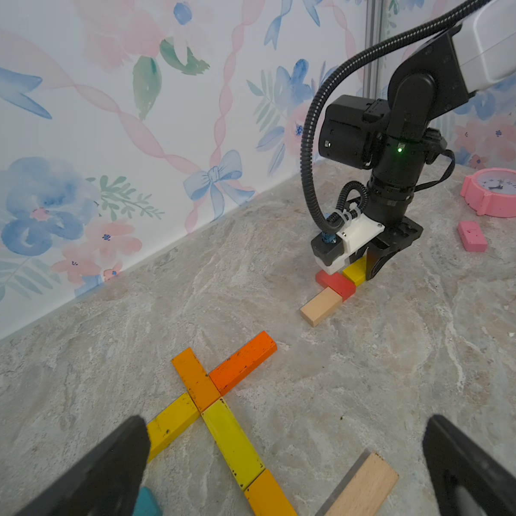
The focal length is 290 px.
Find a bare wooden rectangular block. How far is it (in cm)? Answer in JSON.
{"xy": [324, 305], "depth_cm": 42.0}
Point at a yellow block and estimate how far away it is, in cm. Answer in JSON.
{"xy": [238, 450], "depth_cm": 30.0}
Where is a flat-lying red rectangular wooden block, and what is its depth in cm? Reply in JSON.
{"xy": [231, 371], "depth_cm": 36.3}
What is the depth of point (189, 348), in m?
0.412
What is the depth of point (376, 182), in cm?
36.6
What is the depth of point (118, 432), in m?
0.082
